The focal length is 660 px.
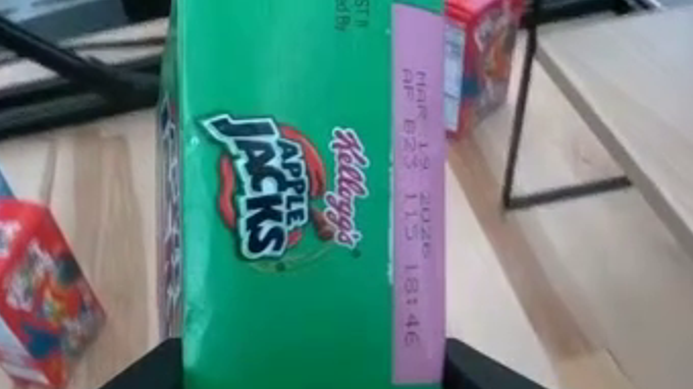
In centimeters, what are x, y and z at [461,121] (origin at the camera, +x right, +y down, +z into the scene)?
(9.6, -6.1, 59.9)

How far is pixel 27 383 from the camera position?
0.44 metres

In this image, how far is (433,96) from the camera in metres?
0.10

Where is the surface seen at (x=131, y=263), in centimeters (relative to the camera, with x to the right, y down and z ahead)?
(-17.8, 5.7, 52.4)

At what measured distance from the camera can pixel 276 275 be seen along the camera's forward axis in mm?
90

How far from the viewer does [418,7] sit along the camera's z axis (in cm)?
9.8

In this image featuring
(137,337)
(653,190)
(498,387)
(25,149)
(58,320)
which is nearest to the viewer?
(498,387)

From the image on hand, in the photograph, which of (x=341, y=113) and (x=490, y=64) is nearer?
(x=341, y=113)

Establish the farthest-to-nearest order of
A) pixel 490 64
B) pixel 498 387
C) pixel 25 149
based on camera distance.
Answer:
pixel 25 149 → pixel 490 64 → pixel 498 387

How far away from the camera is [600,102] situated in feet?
1.28

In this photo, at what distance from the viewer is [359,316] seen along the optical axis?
0.09 metres

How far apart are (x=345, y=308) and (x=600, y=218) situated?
1.570 ft

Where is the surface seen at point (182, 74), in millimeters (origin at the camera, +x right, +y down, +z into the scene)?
(-22, -16, 89)

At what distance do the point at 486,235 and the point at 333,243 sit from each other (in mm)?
447

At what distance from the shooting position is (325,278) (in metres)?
0.09

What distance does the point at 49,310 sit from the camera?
0.41 meters

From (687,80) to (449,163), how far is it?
21.6cm

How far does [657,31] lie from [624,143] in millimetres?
110

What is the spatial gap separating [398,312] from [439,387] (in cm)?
1.2

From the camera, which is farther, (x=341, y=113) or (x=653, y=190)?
(x=653, y=190)

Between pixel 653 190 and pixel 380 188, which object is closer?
pixel 380 188

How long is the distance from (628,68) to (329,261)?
367 mm

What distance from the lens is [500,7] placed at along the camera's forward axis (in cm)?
55.5
